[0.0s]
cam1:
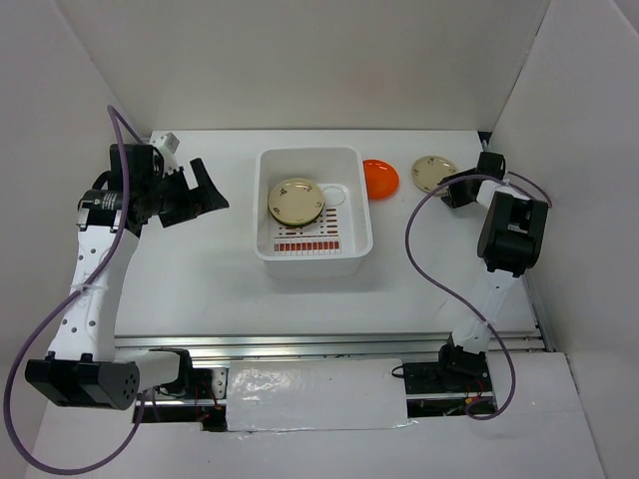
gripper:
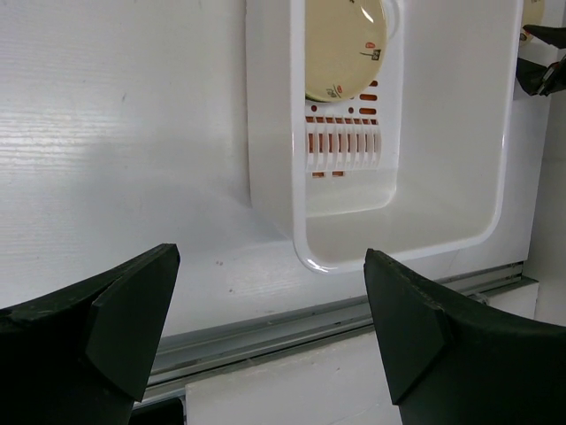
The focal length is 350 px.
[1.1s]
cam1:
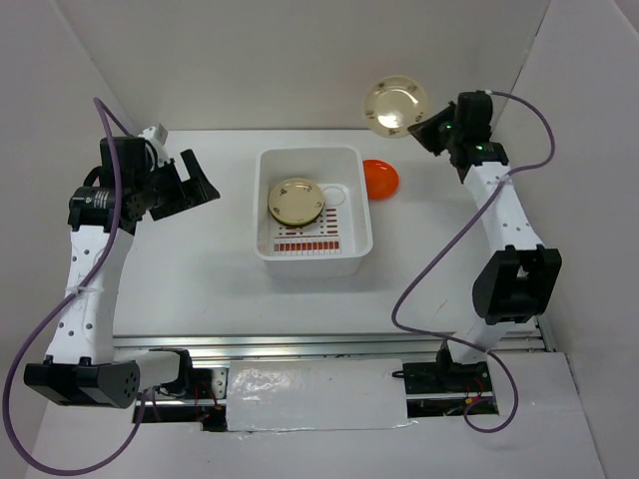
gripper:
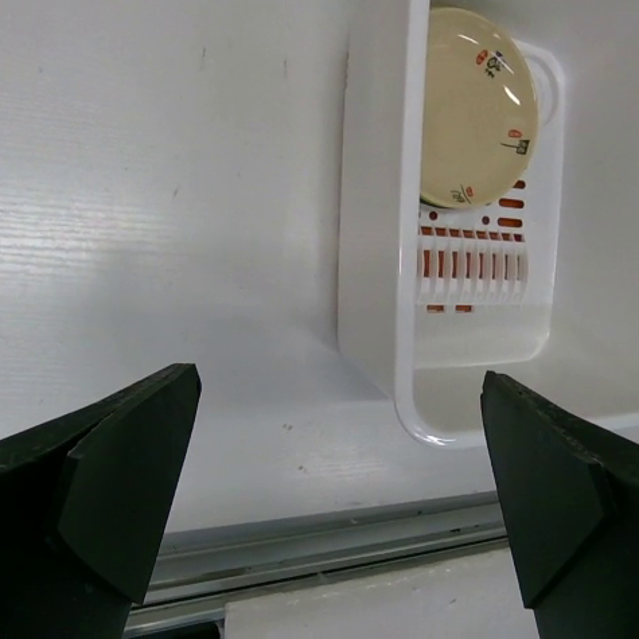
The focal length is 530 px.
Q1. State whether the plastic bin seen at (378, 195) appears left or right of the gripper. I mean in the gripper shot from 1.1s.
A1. My answer: right.

